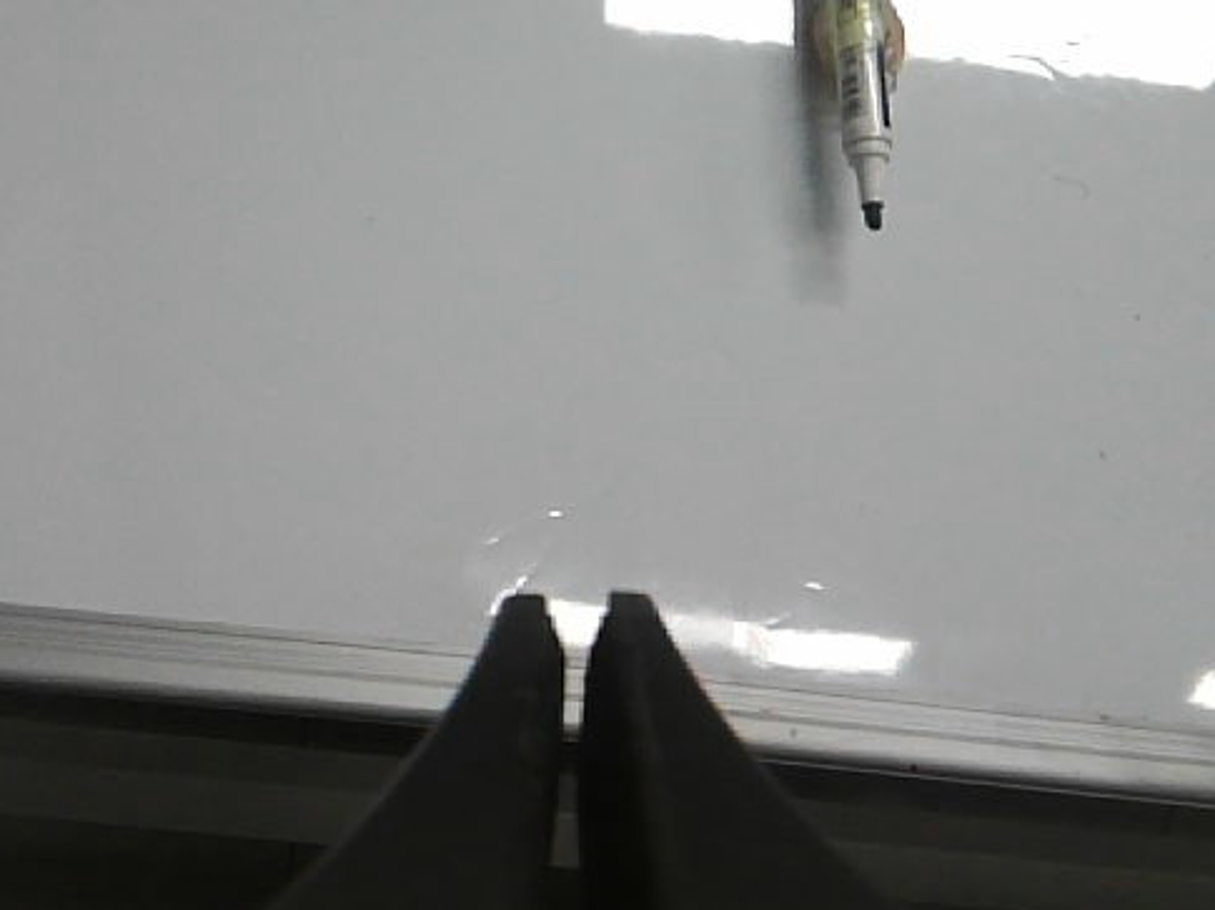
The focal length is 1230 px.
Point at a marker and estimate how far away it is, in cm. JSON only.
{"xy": [860, 3], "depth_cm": 37.4}
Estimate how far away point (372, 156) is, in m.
0.37
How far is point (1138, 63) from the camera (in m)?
0.41
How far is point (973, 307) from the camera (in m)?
0.38
